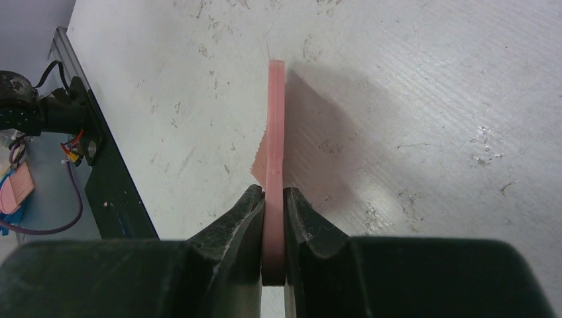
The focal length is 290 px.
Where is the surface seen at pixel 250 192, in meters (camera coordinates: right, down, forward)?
(-0.013, 0.015, 0.129)

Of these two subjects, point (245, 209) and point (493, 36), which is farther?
point (493, 36)

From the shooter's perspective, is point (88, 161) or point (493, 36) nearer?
point (493, 36)

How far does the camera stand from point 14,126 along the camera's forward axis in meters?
0.449

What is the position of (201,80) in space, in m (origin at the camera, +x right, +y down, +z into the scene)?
(-0.093, -0.093, 0.342)

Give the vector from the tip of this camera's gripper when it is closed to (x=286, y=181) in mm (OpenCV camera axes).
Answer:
(10, 3, 111)

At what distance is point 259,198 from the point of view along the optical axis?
12.3 cm

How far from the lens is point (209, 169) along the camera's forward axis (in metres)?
0.326

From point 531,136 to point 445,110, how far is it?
0.156ft

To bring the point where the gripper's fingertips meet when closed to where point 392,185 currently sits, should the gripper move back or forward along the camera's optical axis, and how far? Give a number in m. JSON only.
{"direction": "forward", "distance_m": 0.056}

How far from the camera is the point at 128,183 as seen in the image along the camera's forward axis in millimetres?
439

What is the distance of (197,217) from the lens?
335 millimetres

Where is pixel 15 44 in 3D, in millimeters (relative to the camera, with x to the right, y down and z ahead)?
(-589, -256, 636)

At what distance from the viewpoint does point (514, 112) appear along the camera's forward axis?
0.165m

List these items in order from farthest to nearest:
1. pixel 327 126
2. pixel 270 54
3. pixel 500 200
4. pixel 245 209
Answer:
1. pixel 270 54
2. pixel 327 126
3. pixel 500 200
4. pixel 245 209

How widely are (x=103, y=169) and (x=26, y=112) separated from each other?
13.8 centimetres

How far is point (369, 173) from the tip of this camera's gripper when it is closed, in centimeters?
9.7

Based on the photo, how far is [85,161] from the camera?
54.2 cm

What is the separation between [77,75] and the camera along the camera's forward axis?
1.888 feet

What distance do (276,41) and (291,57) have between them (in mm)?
27

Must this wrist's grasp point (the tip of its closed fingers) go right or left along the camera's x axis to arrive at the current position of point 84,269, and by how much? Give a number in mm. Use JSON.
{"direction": "left", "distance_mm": 18}

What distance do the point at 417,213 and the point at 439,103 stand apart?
75mm

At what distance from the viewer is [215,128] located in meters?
0.322

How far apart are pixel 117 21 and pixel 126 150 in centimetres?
22.8

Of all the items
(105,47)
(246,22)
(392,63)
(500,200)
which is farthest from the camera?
(105,47)

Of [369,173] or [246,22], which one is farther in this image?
[246,22]

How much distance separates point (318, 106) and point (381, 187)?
84mm
